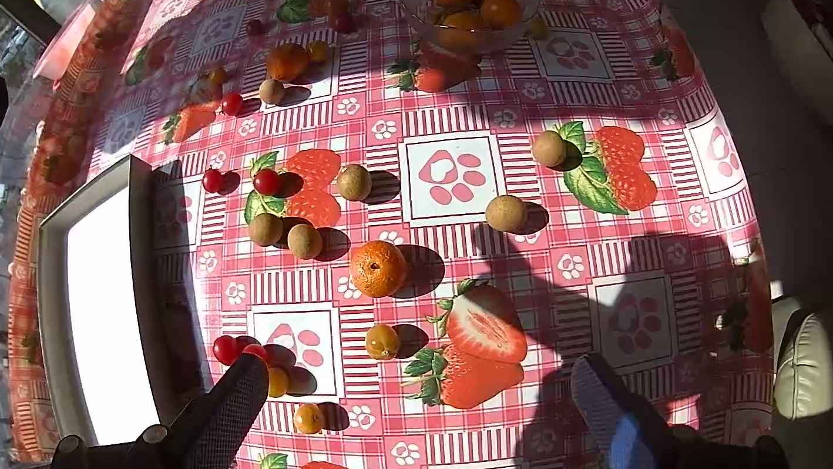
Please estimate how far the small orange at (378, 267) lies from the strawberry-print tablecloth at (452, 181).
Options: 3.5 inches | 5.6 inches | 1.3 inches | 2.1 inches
3.5 inches
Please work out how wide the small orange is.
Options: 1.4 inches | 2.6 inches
1.4 inches
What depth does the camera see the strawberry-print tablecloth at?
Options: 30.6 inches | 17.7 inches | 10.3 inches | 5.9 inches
10.3 inches
